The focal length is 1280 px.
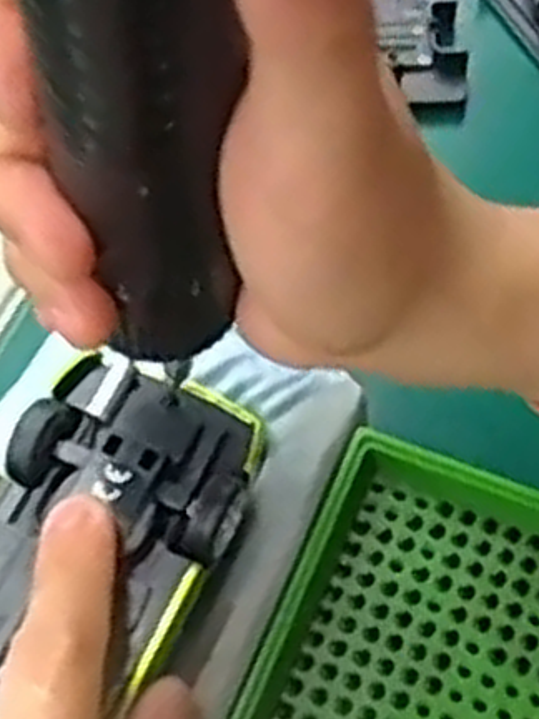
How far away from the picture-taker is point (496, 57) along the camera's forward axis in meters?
0.418

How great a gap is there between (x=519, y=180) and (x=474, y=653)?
0.163 metres

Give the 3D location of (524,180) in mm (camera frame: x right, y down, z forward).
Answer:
(82, -58, 405)

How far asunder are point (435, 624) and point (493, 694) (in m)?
0.021

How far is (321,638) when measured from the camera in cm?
31.3

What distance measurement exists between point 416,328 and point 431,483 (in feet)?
0.322

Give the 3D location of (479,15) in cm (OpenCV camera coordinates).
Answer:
(7.1, -11.6, 42.1)

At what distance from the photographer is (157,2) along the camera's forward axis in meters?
0.183

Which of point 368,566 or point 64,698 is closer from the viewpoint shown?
point 64,698

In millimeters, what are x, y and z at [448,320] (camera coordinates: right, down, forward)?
(33, -7, 237)

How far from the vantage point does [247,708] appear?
29.5 centimetres

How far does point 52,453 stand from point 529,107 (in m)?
0.200

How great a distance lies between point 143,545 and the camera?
0.946ft

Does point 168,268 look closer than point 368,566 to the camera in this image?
Yes

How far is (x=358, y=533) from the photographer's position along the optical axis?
0.325 metres

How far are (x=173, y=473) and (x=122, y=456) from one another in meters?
0.012

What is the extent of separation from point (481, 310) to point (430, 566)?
102mm

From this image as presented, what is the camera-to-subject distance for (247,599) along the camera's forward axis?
300mm

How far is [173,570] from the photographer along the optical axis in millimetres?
287

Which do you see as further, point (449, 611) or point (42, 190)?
point (449, 611)

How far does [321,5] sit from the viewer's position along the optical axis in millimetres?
171
